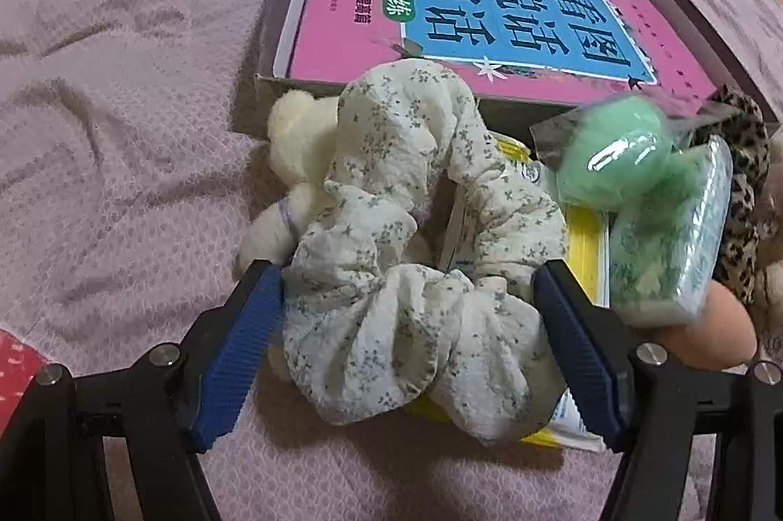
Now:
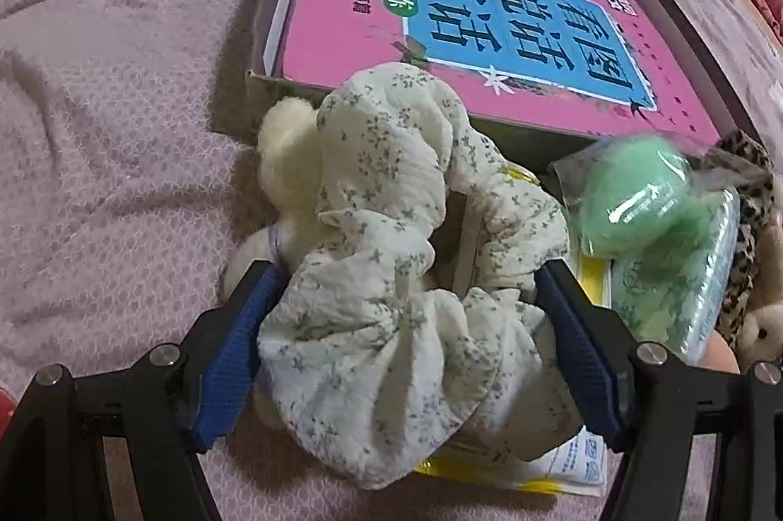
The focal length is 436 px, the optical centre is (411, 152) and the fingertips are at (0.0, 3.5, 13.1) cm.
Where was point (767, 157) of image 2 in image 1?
[757, 109]
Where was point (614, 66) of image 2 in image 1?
[611, 47]
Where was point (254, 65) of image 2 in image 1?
[261, 70]
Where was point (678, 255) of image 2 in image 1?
[668, 208]
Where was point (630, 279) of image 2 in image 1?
[628, 239]
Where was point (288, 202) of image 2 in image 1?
[298, 176]
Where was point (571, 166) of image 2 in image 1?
[548, 127]
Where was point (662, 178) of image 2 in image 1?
[639, 131]
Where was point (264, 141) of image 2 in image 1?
[273, 129]
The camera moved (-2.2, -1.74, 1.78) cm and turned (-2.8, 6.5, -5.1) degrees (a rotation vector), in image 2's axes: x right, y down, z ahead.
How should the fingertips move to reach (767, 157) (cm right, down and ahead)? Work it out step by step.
Same point in image 1: (757, 109)
Lens distortion: too large to triangulate
Estimated depth ≈ 15.1 cm
Right of the camera ≈ 16.4 cm
Down from the camera ≈ 0.2 cm
From the fingertips = (right, down, depth) − fingertips = (16.4, 0.2, 15.1) − (0.0, 3.5, 13.1) = (16.4, -3.3, 2.0) cm
Between the fingers? no
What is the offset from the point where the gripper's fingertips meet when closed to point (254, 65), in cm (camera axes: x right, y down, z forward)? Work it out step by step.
Same point in image 1: (261, 70)
Lens distortion: small
With the camera's turn undone = (261, 70) rotated by (2.8, -6.5, 5.1) degrees = (211, 27)
Shift in x = 211 − 254 = -43 px
Pixels from centre = 211 − 411 = -200 px
Depth = (focal length × move right − pixels from centre × move ahead) / shift = (436 × (-2.2) − (-200) × 1.78) / (-43) = (-959.2 − (-356)) / (-43) = -603.2 / (-43) = 14.0 cm
Right of the camera ≈ -5.4 cm
Down from the camera ≈ -3.0 cm
From the fingertips = (right, down, depth) − fingertips = (-5.4, -3.0, 14.0) − (0.0, 3.5, 13.1) = (-5.4, -6.5, 0.9) cm
Between the fingers? no
